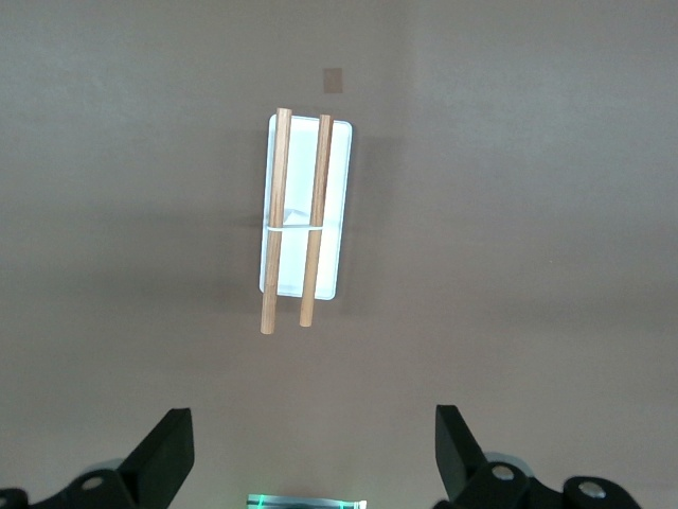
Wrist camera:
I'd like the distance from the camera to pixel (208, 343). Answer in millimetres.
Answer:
It's about 598 millimetres away.
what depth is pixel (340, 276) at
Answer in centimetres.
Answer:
Maybe 57.4 centimetres.
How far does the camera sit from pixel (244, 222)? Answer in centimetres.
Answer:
I'd say 55.4 centimetres.
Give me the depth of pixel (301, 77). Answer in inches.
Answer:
Looks like 20.1 inches.
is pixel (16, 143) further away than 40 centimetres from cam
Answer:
Yes
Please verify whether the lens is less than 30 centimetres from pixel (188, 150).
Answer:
No
